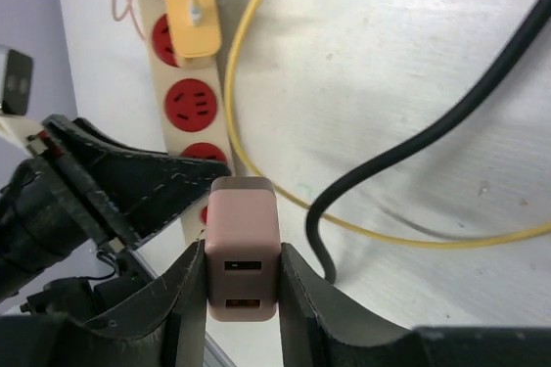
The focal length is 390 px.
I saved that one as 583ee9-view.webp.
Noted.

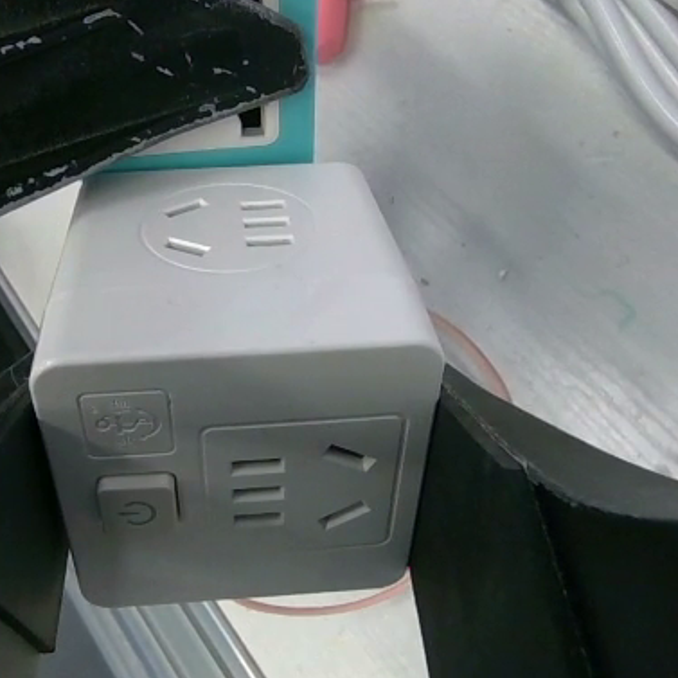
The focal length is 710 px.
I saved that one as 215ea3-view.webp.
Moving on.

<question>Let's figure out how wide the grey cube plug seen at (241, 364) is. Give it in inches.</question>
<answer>Around 2.3 inches</answer>
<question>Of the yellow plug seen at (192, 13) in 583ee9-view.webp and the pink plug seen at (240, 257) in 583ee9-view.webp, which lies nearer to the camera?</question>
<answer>The pink plug</answer>
